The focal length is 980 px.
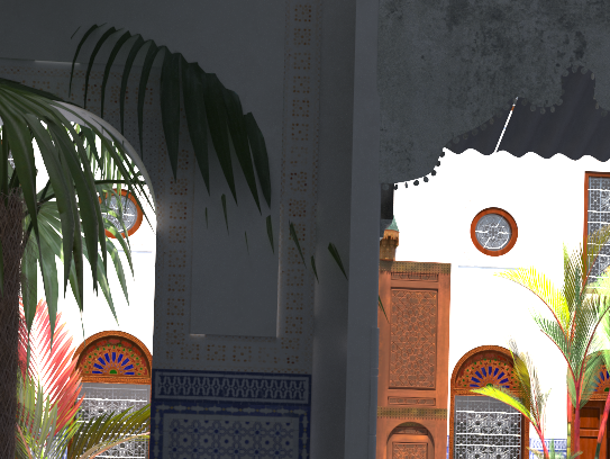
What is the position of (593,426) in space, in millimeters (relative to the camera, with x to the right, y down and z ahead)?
(2294, 1551, 7837)

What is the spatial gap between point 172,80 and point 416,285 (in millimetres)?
5055

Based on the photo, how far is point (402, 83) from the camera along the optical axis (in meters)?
2.84

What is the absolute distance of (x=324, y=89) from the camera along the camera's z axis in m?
3.13

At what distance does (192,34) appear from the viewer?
308 centimetres

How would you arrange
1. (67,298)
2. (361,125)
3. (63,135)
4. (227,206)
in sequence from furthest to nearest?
(67,298), (227,206), (361,125), (63,135)

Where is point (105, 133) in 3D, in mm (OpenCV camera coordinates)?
(-582, -275, 2949)

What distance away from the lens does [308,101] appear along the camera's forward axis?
310cm

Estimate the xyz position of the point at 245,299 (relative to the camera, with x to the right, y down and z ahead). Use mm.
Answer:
(-175, 203, 2926)

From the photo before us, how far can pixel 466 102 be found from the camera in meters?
2.86

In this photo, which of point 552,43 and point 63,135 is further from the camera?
point 552,43

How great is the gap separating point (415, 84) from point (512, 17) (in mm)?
335

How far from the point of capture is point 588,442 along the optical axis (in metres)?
7.80

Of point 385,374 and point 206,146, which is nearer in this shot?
point 206,146

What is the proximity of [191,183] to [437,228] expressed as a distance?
17.0ft

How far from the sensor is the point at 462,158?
813 cm

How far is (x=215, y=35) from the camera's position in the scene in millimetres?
3092

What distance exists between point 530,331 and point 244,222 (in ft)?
17.6

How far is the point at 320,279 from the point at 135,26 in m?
0.92

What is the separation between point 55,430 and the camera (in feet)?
20.6

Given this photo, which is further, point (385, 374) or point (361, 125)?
point (385, 374)

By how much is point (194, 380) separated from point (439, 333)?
5064mm

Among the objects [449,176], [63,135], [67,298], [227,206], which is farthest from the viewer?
[449,176]
